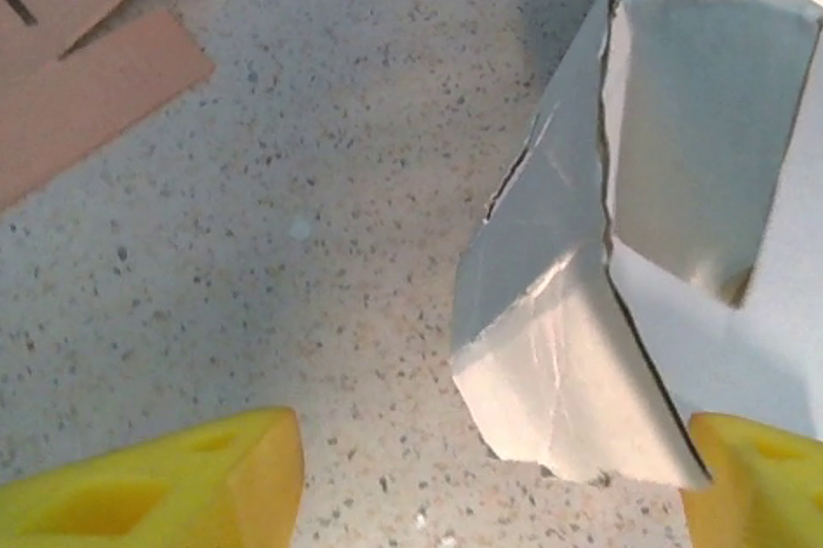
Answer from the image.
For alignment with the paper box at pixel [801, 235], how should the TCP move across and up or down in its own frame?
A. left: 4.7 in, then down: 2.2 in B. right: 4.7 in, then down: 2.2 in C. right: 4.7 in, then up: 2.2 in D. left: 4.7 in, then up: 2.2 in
B
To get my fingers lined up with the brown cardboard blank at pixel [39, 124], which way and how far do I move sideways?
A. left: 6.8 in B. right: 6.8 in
A
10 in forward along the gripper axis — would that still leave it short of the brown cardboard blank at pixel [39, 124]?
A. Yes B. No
B
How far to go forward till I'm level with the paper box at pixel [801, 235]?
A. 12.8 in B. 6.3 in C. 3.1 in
B
